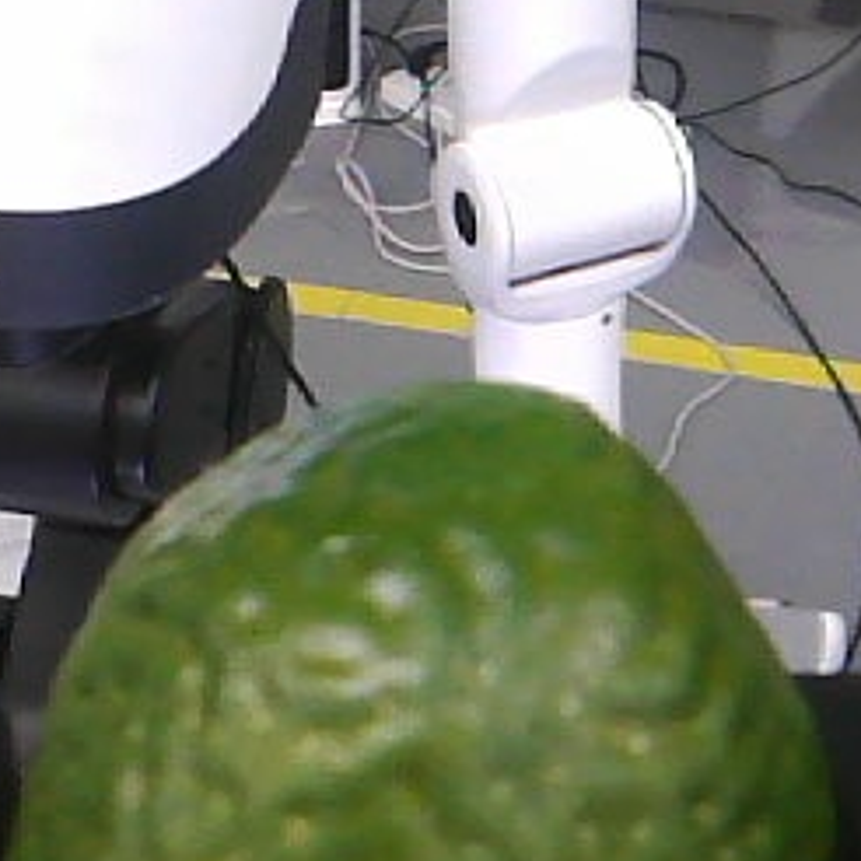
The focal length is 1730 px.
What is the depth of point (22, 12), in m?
0.628
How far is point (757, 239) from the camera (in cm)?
229.4
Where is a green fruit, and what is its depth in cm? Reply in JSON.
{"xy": [418, 855], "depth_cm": 8.7}
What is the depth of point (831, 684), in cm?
10.8
